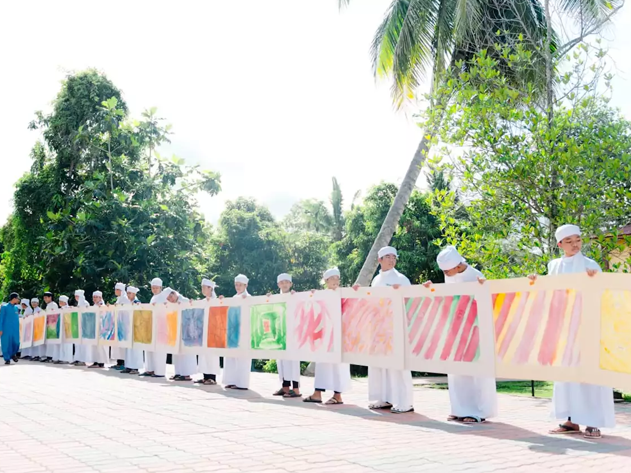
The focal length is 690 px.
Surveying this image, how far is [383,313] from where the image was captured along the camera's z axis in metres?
8.79

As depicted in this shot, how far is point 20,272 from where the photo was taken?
2981 cm

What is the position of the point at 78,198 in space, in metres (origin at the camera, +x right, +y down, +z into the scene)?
(-8.66, -1.41, 25.09)

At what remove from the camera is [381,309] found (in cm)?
883

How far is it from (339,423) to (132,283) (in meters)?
17.6

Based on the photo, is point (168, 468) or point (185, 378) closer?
point (168, 468)

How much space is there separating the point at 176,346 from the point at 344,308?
16.9 feet

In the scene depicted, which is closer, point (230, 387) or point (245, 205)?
point (230, 387)

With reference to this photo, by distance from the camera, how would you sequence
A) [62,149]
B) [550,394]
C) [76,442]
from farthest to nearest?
[62,149] > [550,394] > [76,442]

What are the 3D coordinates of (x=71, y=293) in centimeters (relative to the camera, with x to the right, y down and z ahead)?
(-892, 209, 2506)

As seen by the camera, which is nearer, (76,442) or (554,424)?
(76,442)

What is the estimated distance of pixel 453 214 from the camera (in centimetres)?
1463

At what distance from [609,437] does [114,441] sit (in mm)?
4683

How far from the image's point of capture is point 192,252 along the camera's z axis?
2580cm

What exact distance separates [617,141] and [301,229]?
151ft

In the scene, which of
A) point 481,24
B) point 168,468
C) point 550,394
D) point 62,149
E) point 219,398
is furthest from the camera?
point 62,149

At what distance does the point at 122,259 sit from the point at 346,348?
15836 millimetres

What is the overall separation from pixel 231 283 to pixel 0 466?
3683cm

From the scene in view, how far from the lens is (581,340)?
6.38 metres

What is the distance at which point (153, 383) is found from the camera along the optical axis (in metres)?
13.1

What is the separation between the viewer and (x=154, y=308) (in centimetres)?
1438

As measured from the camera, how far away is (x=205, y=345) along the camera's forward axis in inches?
489

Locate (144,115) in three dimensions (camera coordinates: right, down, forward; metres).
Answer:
(-6.40, -4.54, 25.71)
